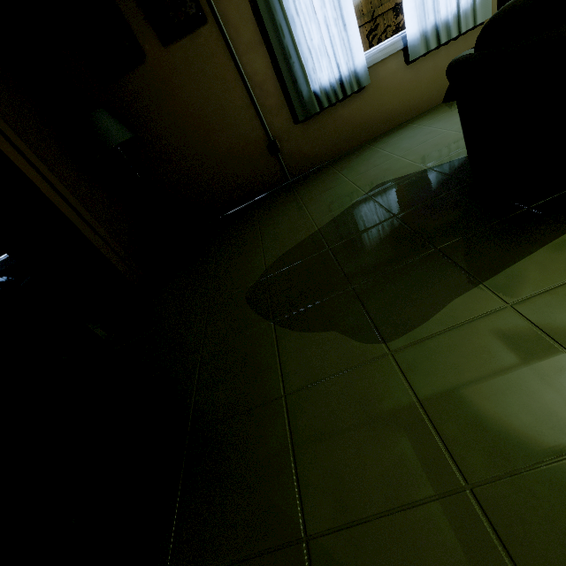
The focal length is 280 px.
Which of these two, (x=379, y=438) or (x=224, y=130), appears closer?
(x=379, y=438)

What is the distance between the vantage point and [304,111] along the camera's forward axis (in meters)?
3.16

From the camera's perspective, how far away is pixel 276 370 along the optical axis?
1400 millimetres

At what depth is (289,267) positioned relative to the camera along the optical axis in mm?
2064

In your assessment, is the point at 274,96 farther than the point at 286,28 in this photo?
Yes

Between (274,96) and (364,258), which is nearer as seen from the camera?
(364,258)

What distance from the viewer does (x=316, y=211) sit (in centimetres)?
258

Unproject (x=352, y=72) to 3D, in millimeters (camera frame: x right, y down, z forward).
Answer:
(741, -2243, 3021)

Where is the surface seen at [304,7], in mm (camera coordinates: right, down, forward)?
(205, -2609, 2680)

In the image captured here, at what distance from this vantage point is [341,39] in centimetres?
284

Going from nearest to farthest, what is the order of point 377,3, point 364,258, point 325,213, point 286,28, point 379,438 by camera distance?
point 379,438 → point 364,258 → point 325,213 → point 286,28 → point 377,3

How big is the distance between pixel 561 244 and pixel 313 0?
9.92 feet

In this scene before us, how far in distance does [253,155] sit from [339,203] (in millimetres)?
1480

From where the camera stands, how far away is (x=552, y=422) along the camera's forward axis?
82 cm

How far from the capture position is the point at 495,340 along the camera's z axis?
1.06 metres

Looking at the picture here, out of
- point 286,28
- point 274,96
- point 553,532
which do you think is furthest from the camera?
point 274,96

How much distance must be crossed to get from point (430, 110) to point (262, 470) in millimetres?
3966

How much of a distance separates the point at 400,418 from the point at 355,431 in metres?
0.16

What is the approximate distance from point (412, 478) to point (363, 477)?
150mm

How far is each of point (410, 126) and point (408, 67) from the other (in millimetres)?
614

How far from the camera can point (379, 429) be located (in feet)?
3.29

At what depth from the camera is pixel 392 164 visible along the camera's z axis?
263cm

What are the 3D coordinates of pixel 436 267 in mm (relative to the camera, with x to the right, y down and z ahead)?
(788, -80, 1454)
